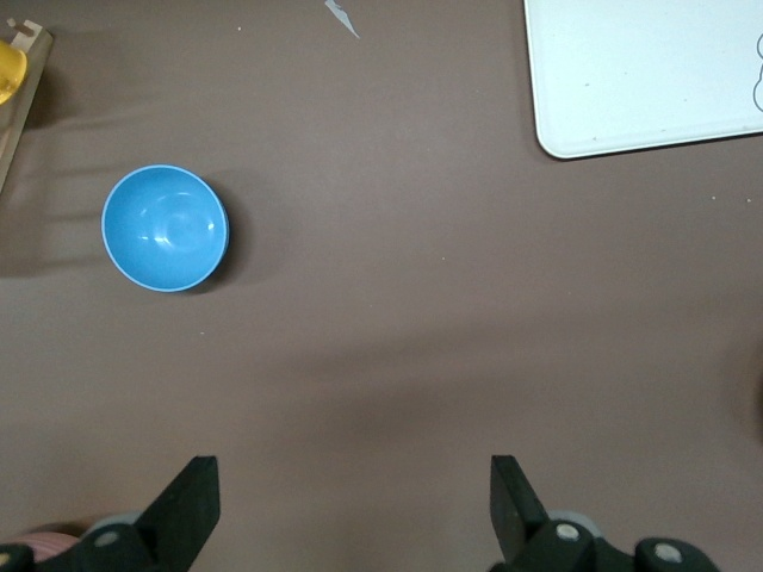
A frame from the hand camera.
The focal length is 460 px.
The blue bowl sits 52.4 cm from the camera.
Width-wise, the blue bowl comes in at 13.1 cm.
